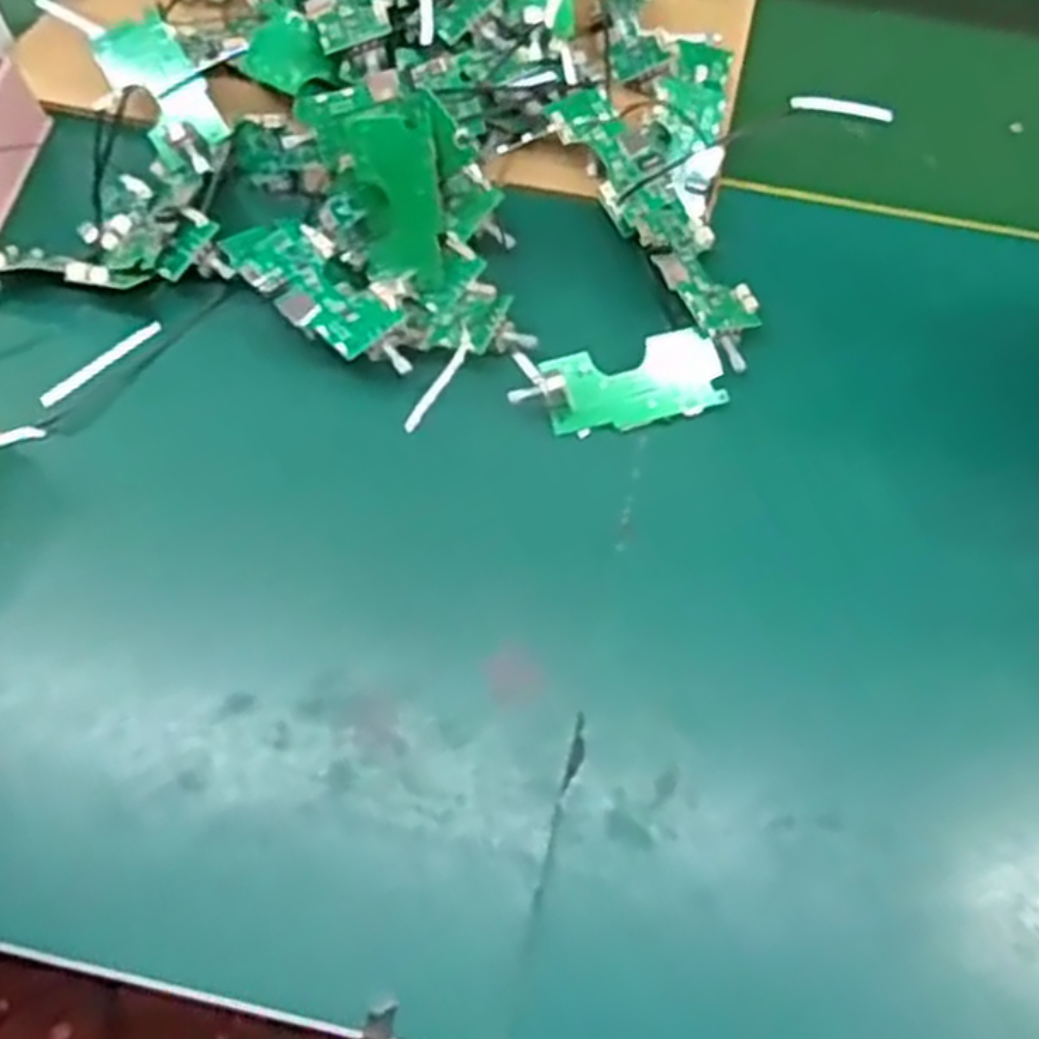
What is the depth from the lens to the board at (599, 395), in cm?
53.8
